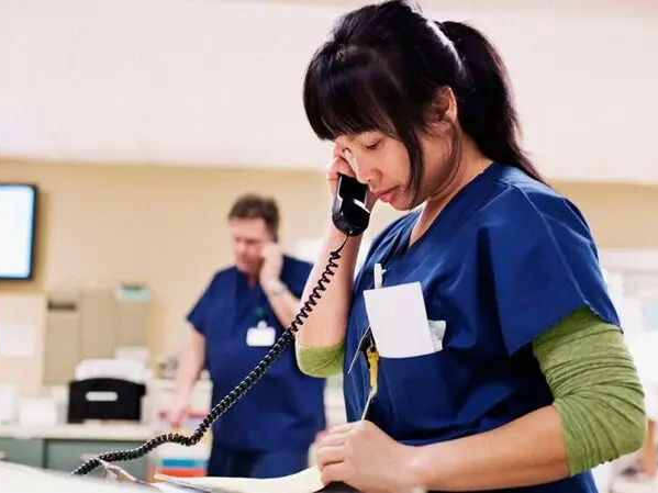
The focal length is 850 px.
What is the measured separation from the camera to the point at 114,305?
5.21 m

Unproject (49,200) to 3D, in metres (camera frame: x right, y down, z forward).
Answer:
(-1.79, -0.30, 5.44)

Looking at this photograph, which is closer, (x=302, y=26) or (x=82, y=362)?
(x=302, y=26)

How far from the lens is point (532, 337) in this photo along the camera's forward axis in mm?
678

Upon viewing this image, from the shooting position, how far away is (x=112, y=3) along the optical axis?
3025 millimetres

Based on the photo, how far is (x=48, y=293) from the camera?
206 inches

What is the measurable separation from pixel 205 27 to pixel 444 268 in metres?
2.63

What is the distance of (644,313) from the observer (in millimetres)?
5550

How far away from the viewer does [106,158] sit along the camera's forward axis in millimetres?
5406

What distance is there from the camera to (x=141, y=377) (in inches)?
162

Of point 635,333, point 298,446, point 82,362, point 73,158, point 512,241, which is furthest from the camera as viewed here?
point 73,158

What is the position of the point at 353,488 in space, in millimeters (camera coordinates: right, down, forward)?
(20, 202, 712)

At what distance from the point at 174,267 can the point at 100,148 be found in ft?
2.91

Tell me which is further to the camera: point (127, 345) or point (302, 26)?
point (127, 345)

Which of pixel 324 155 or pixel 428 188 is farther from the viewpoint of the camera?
pixel 324 155

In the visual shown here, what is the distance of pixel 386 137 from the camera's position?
2.58 feet

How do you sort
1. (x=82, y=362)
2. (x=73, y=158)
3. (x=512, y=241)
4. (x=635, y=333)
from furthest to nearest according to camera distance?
(x=73, y=158)
(x=82, y=362)
(x=635, y=333)
(x=512, y=241)

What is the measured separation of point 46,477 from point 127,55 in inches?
127

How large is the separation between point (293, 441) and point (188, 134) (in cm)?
251

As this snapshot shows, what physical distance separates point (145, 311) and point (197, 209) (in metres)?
0.74

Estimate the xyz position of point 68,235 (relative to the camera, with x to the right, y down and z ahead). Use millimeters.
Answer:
(-1674, -71, 5463)

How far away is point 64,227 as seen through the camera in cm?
546

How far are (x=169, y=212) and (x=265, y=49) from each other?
2.30m
